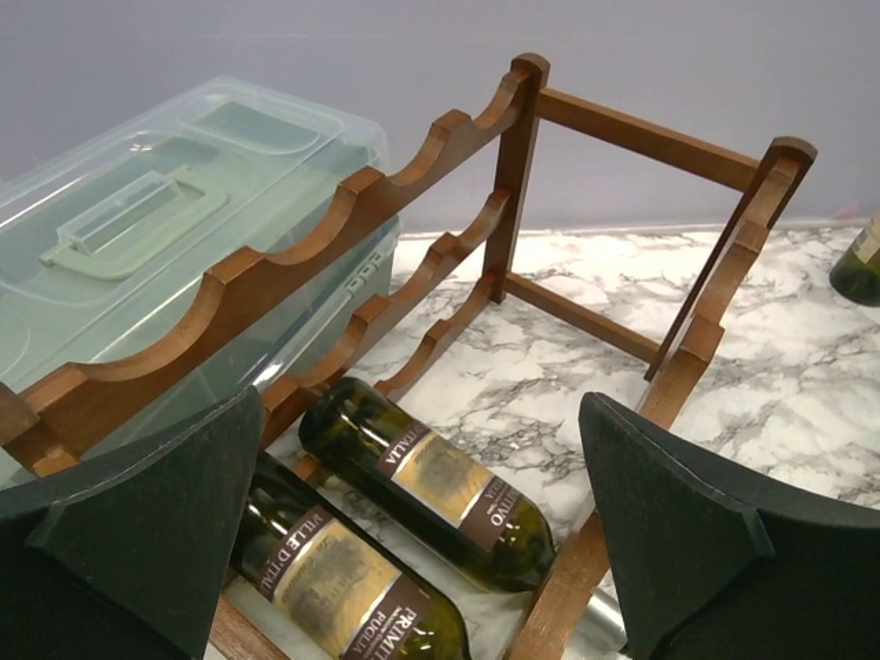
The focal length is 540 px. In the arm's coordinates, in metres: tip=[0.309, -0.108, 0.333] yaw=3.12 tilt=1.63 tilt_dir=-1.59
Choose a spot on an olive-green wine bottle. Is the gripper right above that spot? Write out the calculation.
Olive-green wine bottle: at (462, 509)
Going straight down, the gripper lands at: (406, 641)
Offset right in the image ≈ 0.035 m
Offset up in the image ≈ 0.083 m
Image right, in the arm's axes = (cos(yaw), sin(yaw)) = (cos(3.12), sin(3.12)) = (-1.000, 0.022)
Image up, in the arm's axes = (-sin(yaw), cos(yaw)) = (-0.022, -1.000)
Move = offset right * image right + offset up * image up = 0.035 * (-1.000, 0.022) + 0.083 * (-0.022, -1.000) = (-0.037, -0.082) m
Target = tip + move = (0.309, -0.108) + (-0.037, -0.082) = (0.272, -0.190) m
Distance to move = sqrt((-0.037)^2 + (-0.082)^2) = 0.090 m
Lined up (within 0.02 m)? 0.090 >= 0.02, so no
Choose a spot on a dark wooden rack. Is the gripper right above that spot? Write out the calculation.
Dark wooden rack: at (69, 411)
Going straight down, the gripper lands at: (406, 641)
Offset right in the image ≈ -0.140 m
Offset up in the image ≈ 0.036 m
Image right, in the arm's axes = (cos(yaw), sin(yaw)) = (cos(3.12), sin(3.12)) = (-1.000, 0.022)
Image up, in the arm's axes = (-sin(yaw), cos(yaw)) = (-0.022, -1.000)
Move = offset right * image right + offset up * image up = -0.140 * (-1.000, 0.022) + 0.036 * (-0.022, -1.000) = (0.139, -0.039) m
Target = tip + move = (0.309, -0.108) + (0.139, -0.039) = (0.448, -0.147) m
Distance to move = sqrt(0.139^2 + (-0.039)^2) = 0.144 m
Lined up (within 0.02 m)? 0.144 >= 0.02, so no
